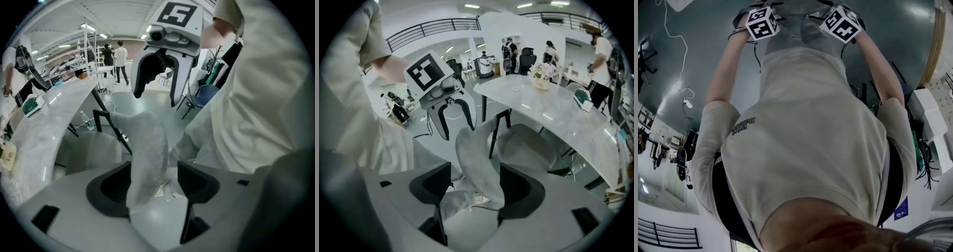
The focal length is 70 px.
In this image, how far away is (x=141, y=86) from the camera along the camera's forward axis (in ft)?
0.469

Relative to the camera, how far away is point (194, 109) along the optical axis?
1939mm

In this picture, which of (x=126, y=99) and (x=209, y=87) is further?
(x=126, y=99)

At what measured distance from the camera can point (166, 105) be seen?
5.758 feet

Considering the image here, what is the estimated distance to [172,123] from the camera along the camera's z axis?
1.416 m

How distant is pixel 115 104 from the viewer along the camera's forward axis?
141.5cm

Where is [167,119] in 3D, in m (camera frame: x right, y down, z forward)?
(0.218, -0.123, 1.455)

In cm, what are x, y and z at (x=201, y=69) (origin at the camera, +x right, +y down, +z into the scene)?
(138.7, -174.5, 175.7)

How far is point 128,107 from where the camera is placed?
1.447 metres

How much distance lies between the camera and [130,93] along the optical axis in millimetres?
1827

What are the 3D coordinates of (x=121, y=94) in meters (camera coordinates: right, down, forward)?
(-0.912, -0.814, 1.707)

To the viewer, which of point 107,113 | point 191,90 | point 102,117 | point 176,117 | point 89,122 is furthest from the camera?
point 191,90

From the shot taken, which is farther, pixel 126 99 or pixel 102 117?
pixel 126 99

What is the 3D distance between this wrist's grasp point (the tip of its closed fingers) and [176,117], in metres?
1.502

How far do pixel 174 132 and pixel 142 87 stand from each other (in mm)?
1203

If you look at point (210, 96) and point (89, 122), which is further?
point (210, 96)

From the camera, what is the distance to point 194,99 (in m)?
1.371

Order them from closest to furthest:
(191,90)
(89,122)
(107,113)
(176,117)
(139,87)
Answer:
1. (139,87)
2. (107,113)
3. (89,122)
4. (176,117)
5. (191,90)

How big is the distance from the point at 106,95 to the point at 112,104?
1.579 feet

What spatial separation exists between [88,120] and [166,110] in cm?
148.6

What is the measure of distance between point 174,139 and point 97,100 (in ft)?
3.740

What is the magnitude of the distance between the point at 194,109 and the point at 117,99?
2012 mm

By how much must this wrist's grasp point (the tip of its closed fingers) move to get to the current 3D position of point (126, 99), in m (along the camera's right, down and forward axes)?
(-0.731, -0.685, 1.504)

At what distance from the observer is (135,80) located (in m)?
0.130

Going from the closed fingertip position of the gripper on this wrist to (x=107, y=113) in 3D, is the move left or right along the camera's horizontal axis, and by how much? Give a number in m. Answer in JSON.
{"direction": "left", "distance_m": 0.298}

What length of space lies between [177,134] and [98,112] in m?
1.170
